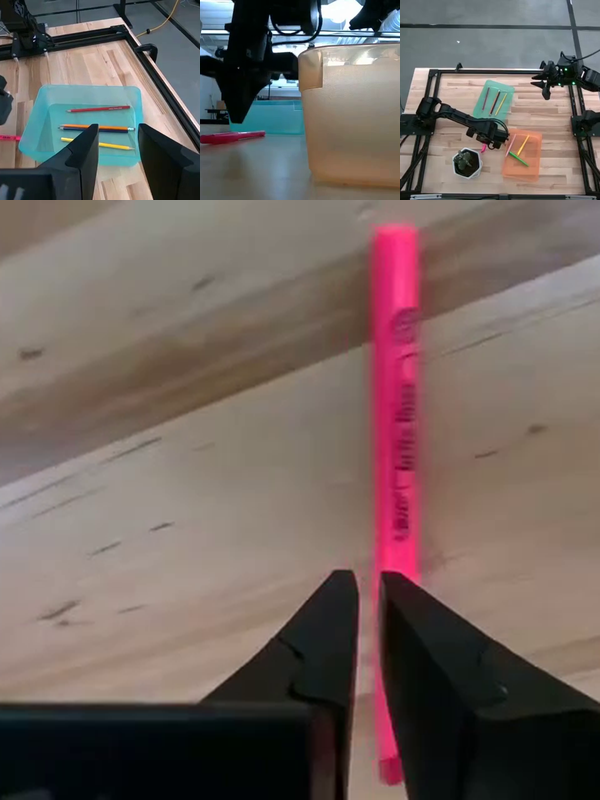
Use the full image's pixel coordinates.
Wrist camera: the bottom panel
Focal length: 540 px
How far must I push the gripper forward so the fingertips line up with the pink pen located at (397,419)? 1.9 cm.
